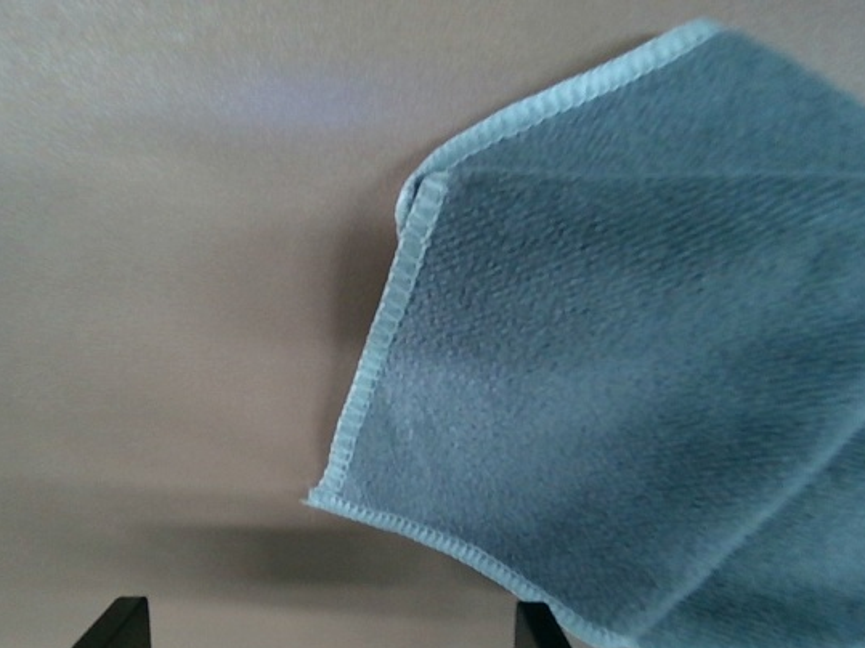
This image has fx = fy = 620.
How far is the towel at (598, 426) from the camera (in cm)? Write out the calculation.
Real size ≈ 15.7 cm
Edges: (598, 68), (598, 647)
Apparent size = 647 − 68 = 579 px
Depth = focal length × real size / apparent size = 620 × 15.7 / 579 = 16.8 cm
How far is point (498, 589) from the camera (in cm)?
19.1
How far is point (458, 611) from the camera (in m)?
0.192
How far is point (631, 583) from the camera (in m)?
0.178
